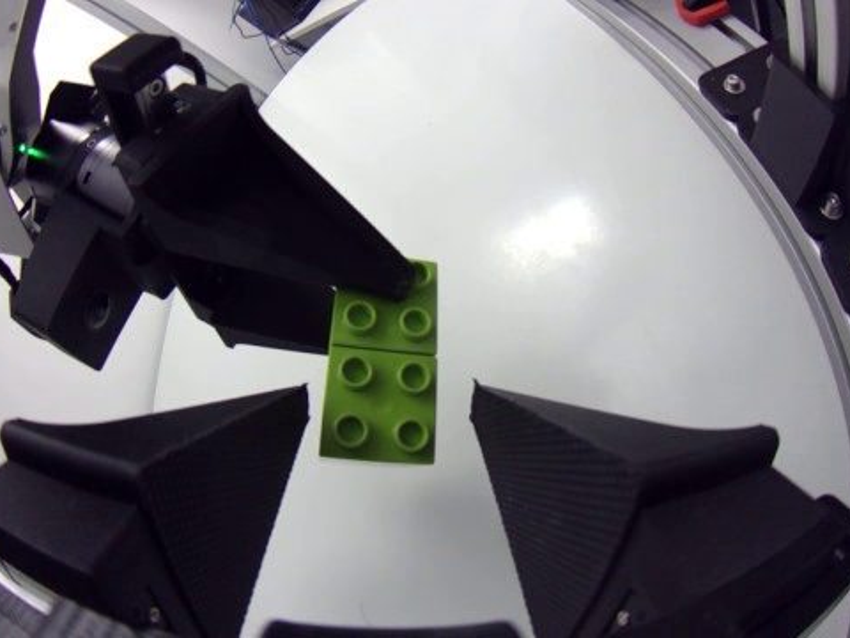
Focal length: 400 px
Give me the depth of the green brick at (379, 404). Answer: ~10.5 cm
Do you know how wide the green brick at (379, 404) is? Answer: ~3.0 cm
